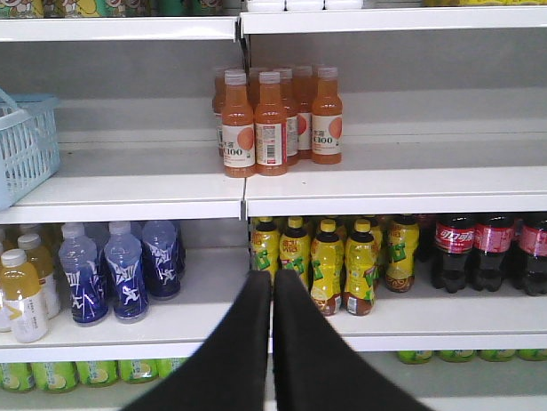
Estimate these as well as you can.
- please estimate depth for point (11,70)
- The depth is 100.0 centimetres.
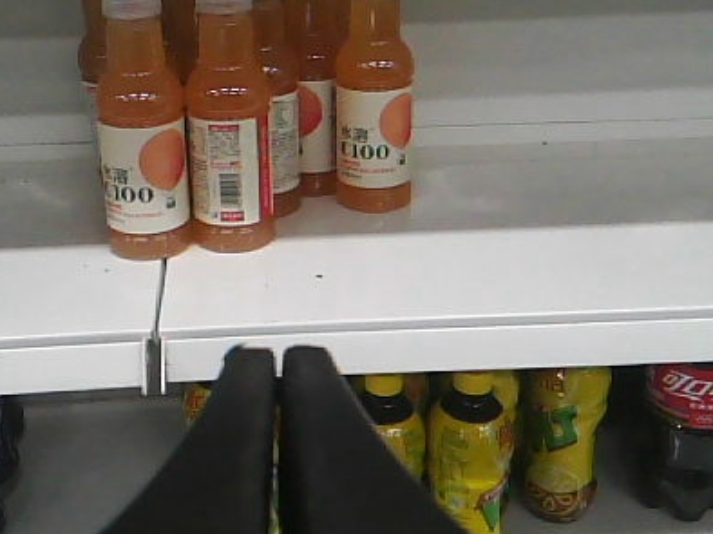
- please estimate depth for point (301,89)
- The depth is 72.1 centimetres.
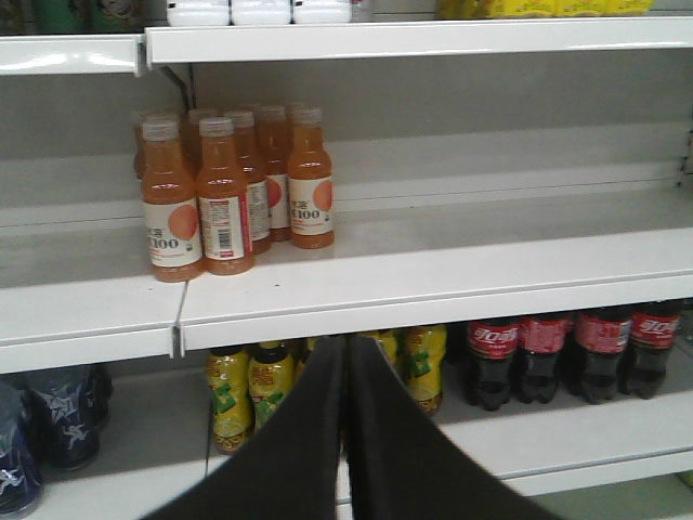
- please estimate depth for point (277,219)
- The depth is 79.3 centimetres.
